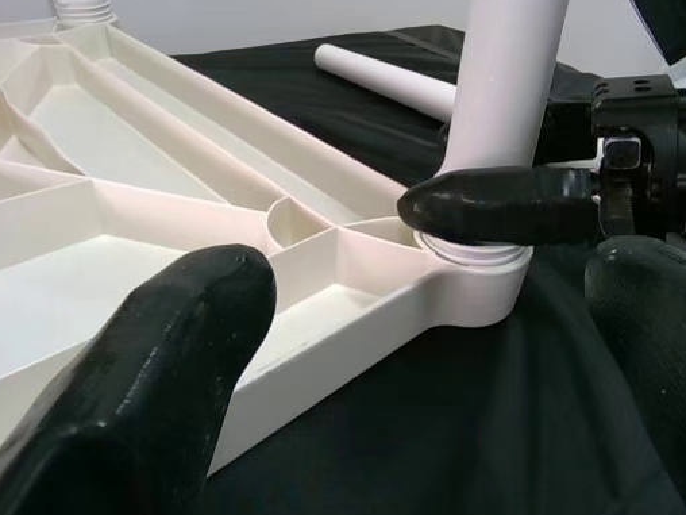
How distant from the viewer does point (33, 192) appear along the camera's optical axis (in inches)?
8.73

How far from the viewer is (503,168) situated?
199 mm

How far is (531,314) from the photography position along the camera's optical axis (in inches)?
8.68

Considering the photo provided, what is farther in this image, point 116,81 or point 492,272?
point 116,81

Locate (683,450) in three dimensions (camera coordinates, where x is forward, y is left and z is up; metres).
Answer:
(0.070, -0.045, -0.025)

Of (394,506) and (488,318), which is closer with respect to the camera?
(394,506)

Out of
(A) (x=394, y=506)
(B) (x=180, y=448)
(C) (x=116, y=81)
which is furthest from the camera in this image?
(C) (x=116, y=81)

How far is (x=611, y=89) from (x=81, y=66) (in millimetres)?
354

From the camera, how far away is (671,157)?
0.569ft

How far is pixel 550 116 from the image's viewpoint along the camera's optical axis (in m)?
0.216

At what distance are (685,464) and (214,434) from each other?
0.207 ft

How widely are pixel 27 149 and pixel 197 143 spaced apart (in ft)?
0.283

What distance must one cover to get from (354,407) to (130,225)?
4.95 inches

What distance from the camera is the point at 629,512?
0.157 metres

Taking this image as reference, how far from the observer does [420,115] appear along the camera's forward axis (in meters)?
0.424

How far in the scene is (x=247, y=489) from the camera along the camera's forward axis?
162mm

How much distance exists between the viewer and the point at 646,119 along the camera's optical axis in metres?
0.176

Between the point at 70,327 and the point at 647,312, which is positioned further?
the point at 70,327

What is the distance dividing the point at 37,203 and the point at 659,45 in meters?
0.232

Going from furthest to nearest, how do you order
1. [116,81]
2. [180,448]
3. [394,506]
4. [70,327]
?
[116,81] > [70,327] > [394,506] > [180,448]

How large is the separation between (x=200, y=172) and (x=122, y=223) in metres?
0.059

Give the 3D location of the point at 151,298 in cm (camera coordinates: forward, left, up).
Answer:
(7.4, 2.5, -0.5)

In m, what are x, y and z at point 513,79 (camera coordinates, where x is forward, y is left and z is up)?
(0.193, -0.062, 0.065)
